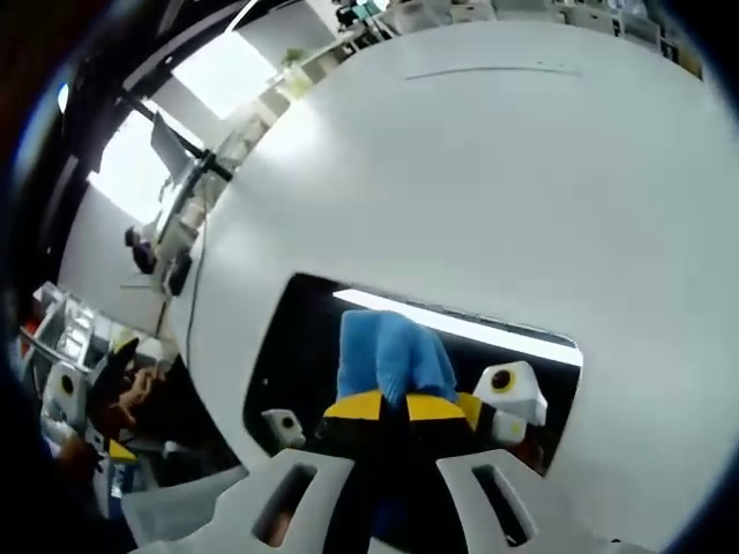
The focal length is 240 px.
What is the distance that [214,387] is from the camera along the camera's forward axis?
22.4cm

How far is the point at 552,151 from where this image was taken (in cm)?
14.3

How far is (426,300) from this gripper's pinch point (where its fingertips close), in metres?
0.052

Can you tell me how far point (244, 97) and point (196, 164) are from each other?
13.710ft

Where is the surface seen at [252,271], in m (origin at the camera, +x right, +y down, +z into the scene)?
(-0.157, -0.013, 0.263)

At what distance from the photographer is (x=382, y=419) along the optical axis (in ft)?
0.277

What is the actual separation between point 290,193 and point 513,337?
11.95 inches

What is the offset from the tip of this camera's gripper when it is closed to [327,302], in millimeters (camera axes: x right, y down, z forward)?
(-53, -40, 54)

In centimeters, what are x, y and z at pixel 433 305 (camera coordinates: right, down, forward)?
(3.0, 1.3, 14.2)

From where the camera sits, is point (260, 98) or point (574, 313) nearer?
point (574, 313)

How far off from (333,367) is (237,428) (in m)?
0.149

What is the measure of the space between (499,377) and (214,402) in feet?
0.984

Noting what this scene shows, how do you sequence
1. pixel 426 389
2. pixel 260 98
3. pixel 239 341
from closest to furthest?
1. pixel 426 389
2. pixel 239 341
3. pixel 260 98

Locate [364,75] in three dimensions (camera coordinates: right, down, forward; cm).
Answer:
(-4.5, -50.1, 42.9)

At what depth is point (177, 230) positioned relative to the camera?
132.3cm

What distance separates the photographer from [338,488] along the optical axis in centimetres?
4.5

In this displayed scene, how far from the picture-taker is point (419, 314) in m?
0.143

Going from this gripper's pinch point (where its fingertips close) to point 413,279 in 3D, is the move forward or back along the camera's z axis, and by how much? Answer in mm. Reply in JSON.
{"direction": "forward", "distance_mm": 31}

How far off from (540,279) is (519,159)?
105 millimetres

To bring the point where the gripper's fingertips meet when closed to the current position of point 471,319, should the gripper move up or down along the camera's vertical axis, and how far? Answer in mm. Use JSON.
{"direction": "up", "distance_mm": 35}

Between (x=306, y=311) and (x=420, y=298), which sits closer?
(x=420, y=298)

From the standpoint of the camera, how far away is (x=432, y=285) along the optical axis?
0.498 feet

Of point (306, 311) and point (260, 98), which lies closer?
point (306, 311)

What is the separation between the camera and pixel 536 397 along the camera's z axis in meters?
0.093

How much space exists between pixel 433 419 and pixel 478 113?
0.893ft

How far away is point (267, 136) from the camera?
21.49 inches

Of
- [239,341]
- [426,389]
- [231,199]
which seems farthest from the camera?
[231,199]
